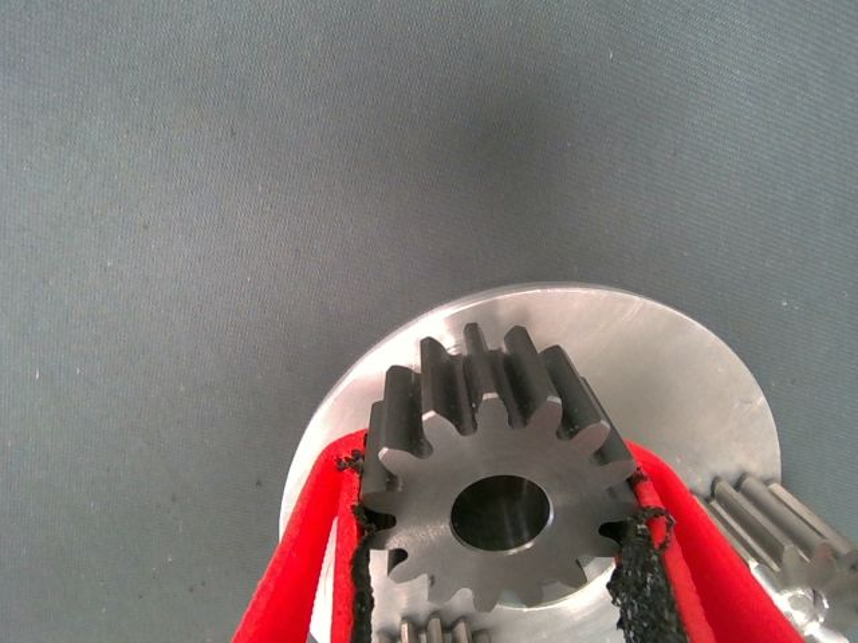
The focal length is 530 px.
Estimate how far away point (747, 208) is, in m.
0.13
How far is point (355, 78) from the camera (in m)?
0.11
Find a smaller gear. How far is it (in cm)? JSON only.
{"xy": [444, 464], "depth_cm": 7.6}
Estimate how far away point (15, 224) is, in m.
0.11
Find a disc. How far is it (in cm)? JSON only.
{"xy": [642, 335], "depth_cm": 12.6}
